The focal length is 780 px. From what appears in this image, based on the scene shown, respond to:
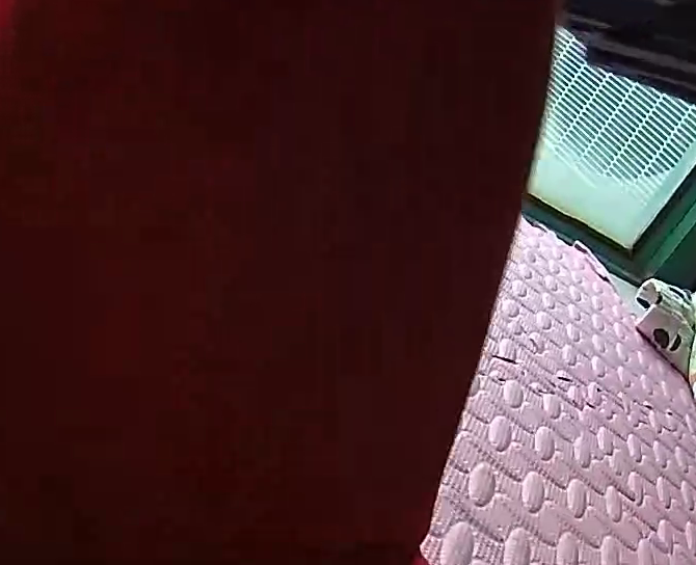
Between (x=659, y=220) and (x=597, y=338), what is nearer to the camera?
(x=597, y=338)

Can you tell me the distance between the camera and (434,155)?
157 millimetres

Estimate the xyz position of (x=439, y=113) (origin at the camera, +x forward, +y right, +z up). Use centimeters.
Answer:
(15.4, 1.9, 3.4)

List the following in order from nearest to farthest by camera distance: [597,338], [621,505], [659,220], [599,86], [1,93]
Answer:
[1,93] → [621,505] → [597,338] → [599,86] → [659,220]

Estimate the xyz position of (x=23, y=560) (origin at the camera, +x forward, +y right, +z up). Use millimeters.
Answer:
(144, -67, -58)

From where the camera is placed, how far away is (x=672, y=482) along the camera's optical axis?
479mm

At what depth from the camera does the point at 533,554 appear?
1.024ft

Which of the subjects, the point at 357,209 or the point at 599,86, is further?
the point at 599,86

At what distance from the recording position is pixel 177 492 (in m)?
0.155

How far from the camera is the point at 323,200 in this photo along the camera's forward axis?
151 millimetres

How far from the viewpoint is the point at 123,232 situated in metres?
0.137

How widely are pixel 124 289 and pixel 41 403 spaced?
2.8 centimetres

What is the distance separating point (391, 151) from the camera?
153mm

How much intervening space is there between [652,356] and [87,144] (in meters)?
0.660

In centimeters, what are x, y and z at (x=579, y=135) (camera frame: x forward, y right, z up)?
(85.1, 26.9, 17.3)

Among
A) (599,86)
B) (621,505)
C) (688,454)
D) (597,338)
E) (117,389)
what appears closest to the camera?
(117,389)

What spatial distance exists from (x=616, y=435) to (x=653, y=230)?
564 mm

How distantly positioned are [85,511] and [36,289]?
0.049 m

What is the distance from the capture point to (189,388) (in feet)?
0.492

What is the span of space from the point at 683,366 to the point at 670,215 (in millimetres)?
313

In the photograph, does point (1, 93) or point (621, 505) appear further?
point (621, 505)

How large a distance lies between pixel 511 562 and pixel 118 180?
23.7 cm

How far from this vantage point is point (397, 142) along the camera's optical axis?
153mm
